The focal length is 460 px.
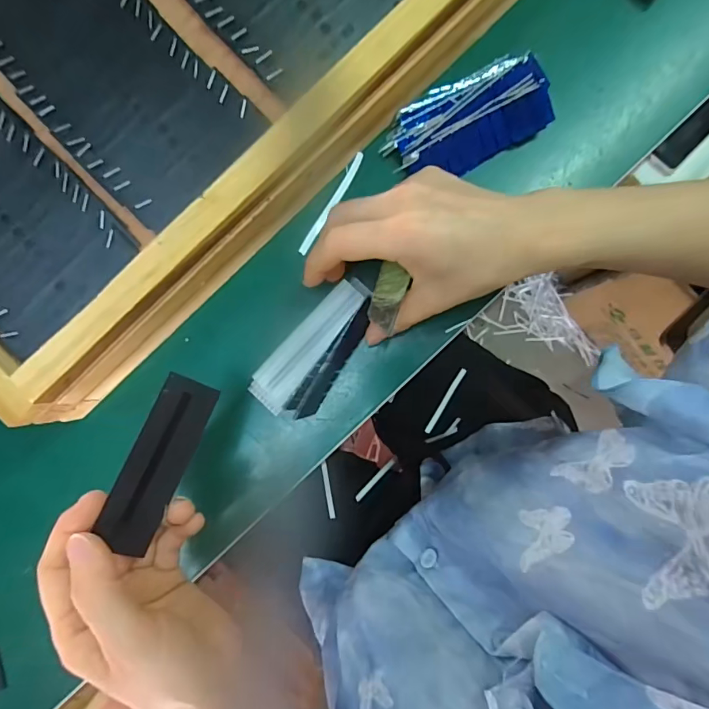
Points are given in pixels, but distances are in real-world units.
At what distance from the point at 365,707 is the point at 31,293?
0.292 m

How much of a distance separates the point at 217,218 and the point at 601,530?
0.243 meters

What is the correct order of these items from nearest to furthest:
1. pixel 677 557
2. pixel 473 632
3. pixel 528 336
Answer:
1. pixel 677 557
2. pixel 473 632
3. pixel 528 336

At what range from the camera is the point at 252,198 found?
9.97 inches

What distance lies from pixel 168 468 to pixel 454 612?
0.587ft

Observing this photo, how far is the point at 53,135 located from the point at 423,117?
0.224m

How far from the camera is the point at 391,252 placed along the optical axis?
0.783ft

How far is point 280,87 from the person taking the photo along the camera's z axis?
0.264 m

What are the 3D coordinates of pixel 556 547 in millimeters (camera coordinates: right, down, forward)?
(94, 90, 214)

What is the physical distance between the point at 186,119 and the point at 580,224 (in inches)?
8.94

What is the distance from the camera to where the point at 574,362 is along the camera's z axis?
1022 mm

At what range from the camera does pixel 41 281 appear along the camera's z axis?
0.857 ft

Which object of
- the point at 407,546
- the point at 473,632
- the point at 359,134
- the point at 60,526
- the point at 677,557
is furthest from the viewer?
the point at 407,546

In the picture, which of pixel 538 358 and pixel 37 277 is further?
pixel 538 358

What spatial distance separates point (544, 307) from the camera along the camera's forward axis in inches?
40.15

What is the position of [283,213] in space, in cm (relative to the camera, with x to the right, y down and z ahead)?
(-4.6, -9.1, 29.6)

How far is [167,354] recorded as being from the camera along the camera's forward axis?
1.029 feet

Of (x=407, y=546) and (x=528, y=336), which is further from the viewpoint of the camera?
(x=528, y=336)

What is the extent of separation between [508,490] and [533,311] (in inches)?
33.05

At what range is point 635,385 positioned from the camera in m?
0.209

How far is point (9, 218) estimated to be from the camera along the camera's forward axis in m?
0.267

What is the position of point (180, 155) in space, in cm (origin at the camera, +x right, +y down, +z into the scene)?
(-10.0, -11.5, 26.5)
